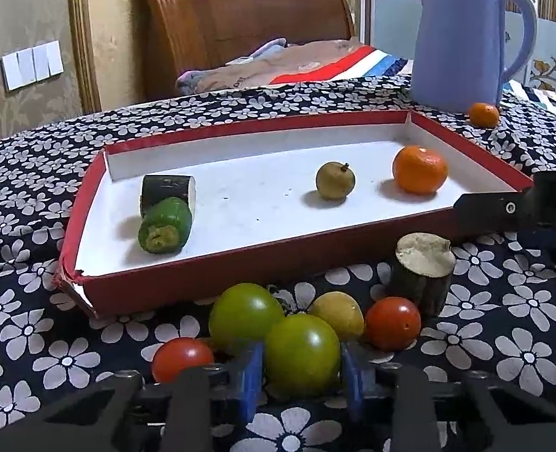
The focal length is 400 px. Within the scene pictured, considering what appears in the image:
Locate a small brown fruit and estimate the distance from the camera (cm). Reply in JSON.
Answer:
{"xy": [336, 182], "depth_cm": 28.5}

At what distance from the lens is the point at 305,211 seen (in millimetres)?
286

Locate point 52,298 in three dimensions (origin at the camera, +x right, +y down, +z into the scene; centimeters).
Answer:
(-13.8, 4.1, 21.3)

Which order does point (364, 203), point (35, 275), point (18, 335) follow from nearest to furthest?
point (18, 335) < point (35, 275) < point (364, 203)

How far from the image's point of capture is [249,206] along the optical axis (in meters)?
0.294

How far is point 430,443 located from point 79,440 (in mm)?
66

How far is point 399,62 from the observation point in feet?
6.767

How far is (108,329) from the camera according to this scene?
7.57 inches

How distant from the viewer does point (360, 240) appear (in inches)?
8.32

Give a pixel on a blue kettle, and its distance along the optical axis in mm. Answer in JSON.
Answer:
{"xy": [462, 40], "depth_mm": 513}

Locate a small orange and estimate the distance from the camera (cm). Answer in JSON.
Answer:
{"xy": [483, 115], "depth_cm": 48.1}

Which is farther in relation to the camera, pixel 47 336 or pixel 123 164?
pixel 123 164

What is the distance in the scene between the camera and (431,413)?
0.237ft

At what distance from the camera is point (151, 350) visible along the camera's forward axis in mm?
182

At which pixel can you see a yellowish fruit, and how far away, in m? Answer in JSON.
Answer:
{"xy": [338, 314], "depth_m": 0.173}

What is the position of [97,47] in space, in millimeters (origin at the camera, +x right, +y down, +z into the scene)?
(-536, -532, 1009)

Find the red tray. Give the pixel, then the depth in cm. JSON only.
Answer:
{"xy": [157, 284], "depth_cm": 18.5}

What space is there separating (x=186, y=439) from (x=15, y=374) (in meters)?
0.158

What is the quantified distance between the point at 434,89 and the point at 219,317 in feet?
1.779

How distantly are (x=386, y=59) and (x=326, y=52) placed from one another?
0.511 meters

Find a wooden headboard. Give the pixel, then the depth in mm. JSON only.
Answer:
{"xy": [242, 21], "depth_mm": 1457}

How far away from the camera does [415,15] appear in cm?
306.9

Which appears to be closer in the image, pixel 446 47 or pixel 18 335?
pixel 18 335
